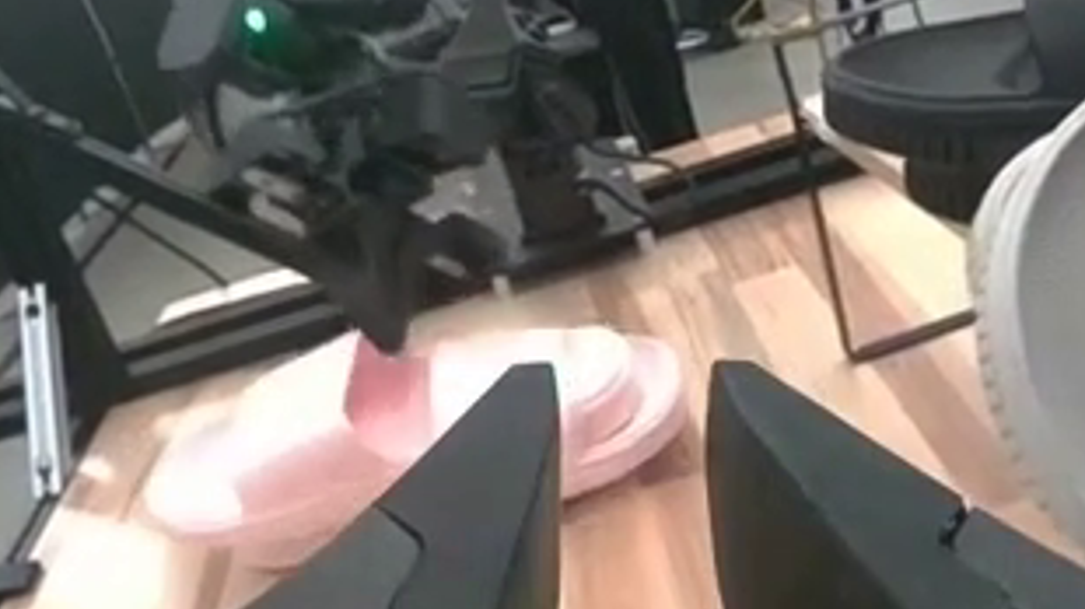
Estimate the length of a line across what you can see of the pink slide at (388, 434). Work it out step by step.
Actual span ≈ 28.1 cm
Edge pixels: (146, 493), (677, 364)
Apparent span = √((677 - 146)² + (493 - 364)²) = 546 px
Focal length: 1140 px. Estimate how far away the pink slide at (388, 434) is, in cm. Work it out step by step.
Distance = focal length × actual span / apparent span = 1140 × 28.1 / 546 = 58.7 cm
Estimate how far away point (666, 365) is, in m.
0.59
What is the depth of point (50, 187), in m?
0.79
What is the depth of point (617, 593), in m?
0.49
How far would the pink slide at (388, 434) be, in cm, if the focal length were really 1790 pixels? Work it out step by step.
Distance = focal length × actual span / apparent span = 1790 × 28.1 / 546 = 92.1 cm
